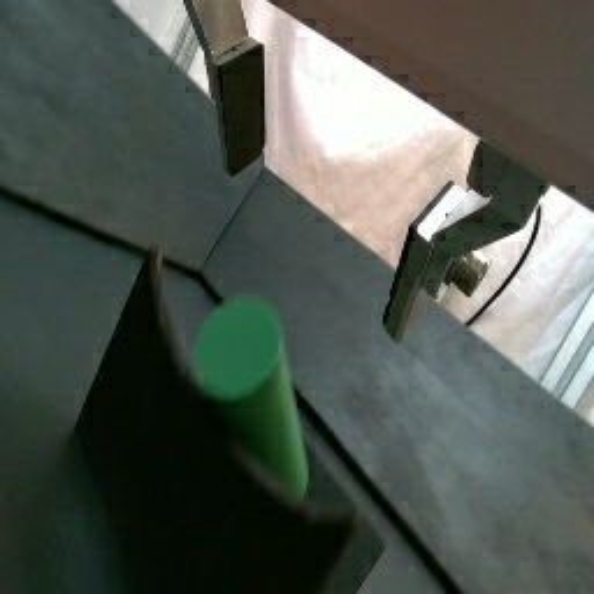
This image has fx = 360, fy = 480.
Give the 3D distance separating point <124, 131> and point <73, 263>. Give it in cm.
15.3 centimeters
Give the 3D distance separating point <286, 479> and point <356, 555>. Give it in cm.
5.2 centimeters
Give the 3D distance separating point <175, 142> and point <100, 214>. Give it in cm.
13.3 centimeters
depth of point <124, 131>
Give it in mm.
390 millimeters
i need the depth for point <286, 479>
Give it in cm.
16.9 centimeters
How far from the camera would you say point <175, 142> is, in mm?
450 millimeters
